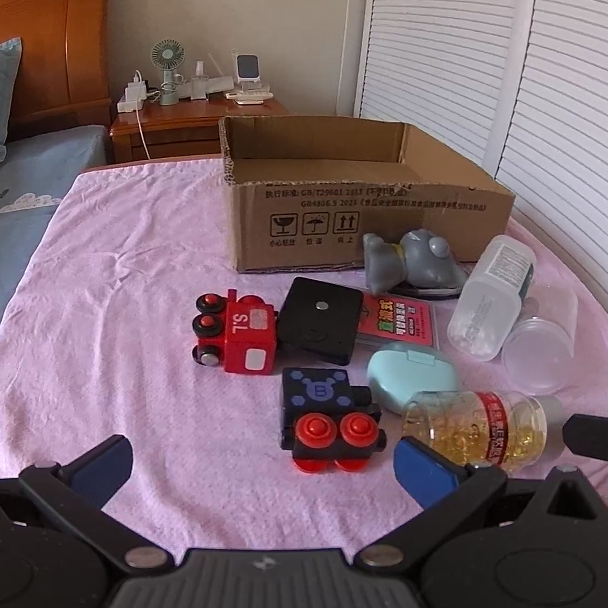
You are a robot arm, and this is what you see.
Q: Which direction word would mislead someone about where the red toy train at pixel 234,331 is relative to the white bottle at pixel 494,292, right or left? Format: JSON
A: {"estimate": "right"}
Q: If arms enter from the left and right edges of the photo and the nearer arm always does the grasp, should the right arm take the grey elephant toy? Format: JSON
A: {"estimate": "yes"}
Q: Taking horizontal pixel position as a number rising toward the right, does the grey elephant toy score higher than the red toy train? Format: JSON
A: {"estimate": "yes"}
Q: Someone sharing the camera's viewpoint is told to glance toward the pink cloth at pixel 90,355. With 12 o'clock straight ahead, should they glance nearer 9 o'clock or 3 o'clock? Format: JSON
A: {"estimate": "9 o'clock"}
